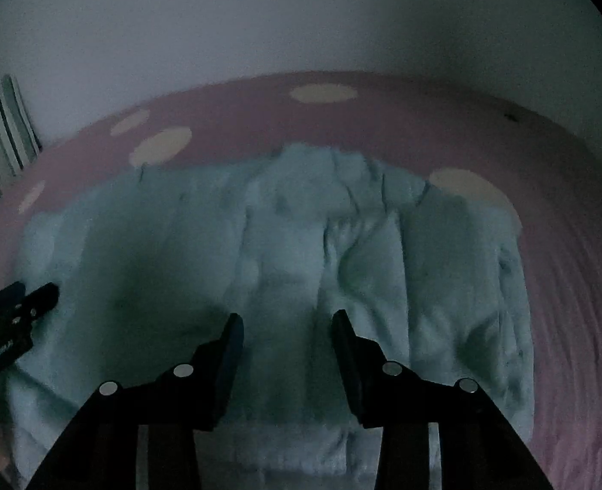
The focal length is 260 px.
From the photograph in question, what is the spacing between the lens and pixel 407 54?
40.1 cm

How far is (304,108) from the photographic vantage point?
35.3cm

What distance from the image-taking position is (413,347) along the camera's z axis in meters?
0.125

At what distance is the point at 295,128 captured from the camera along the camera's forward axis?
318 mm

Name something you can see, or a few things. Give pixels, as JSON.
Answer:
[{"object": "plain white wall", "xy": [284, 23]}]

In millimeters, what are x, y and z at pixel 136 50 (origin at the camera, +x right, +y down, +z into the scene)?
(-373, -460, 401)

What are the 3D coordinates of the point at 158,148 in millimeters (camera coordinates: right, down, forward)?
(-209, -144, 333)

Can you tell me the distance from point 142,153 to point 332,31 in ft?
1.348

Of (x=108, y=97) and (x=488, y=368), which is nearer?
(x=488, y=368)

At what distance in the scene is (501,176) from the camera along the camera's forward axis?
24.6 centimetres

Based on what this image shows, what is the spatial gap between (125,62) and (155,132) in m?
0.310

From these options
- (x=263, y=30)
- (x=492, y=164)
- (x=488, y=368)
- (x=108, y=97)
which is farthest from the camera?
(x=108, y=97)

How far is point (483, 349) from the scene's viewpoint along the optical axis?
0.377 ft

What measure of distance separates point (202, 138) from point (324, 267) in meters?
0.278

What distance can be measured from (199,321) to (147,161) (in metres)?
0.282

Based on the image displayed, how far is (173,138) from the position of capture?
0.344 metres

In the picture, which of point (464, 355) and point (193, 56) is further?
point (193, 56)

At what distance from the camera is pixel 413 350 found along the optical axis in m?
0.124
